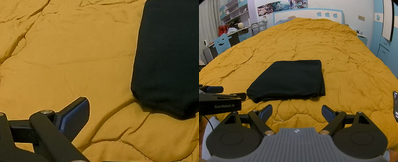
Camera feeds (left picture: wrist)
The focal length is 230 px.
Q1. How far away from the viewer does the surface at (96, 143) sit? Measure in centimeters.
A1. About 21.6 cm

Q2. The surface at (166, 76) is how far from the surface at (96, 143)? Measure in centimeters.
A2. About 10.2 cm

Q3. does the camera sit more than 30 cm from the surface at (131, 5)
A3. Yes

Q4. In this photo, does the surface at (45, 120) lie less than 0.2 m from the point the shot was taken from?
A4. Yes

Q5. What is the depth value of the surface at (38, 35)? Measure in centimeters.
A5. About 40.4 cm

